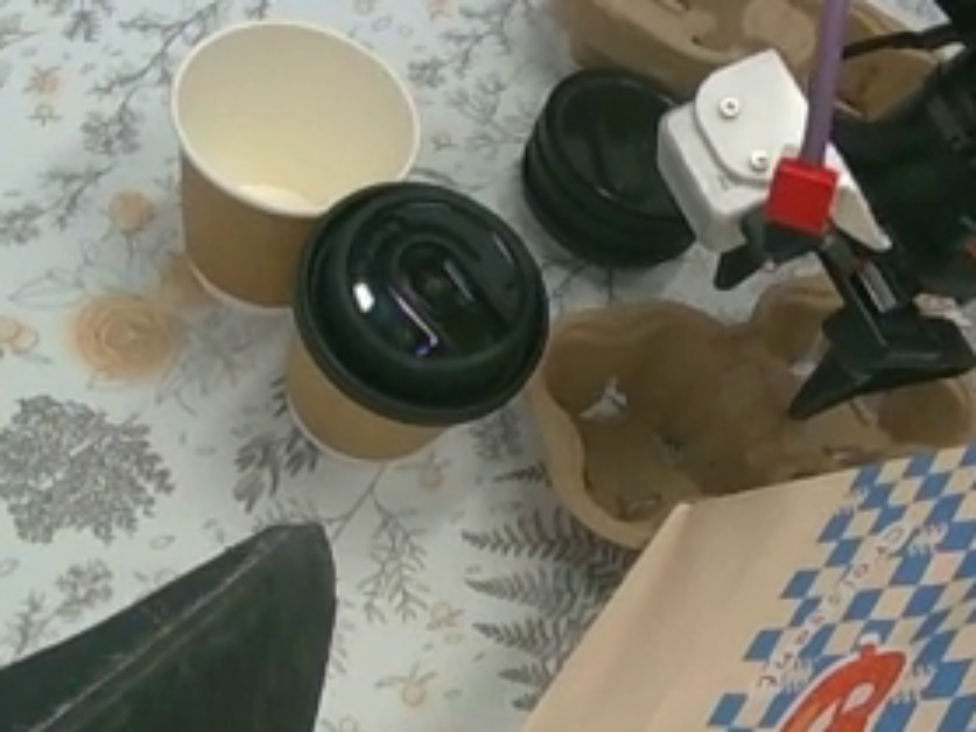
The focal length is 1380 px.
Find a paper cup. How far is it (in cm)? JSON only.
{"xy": [295, 117], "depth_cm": 51.3}
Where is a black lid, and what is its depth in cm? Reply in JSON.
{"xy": [418, 302], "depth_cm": 45.7}
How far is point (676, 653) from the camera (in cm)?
44.9
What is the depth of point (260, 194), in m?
0.504
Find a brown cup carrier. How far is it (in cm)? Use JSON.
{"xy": [659, 401], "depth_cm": 59.7}
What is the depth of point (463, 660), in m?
0.516
